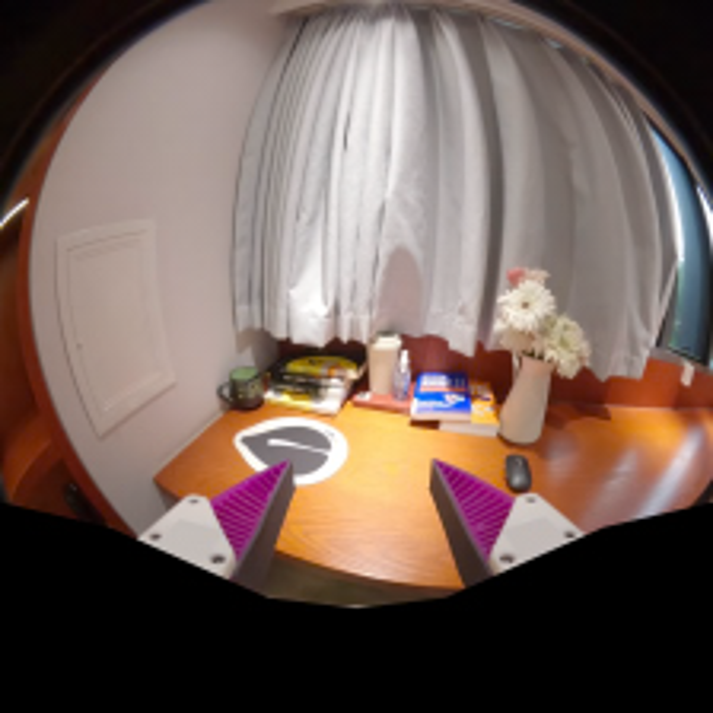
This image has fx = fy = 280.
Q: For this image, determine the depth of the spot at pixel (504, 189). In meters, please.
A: 0.500
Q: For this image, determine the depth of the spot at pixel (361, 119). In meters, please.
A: 0.463
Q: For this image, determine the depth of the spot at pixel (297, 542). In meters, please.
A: 0.366
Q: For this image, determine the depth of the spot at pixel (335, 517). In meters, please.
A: 0.419
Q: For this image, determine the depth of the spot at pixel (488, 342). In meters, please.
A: 0.632
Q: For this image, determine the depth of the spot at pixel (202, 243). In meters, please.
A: 0.528
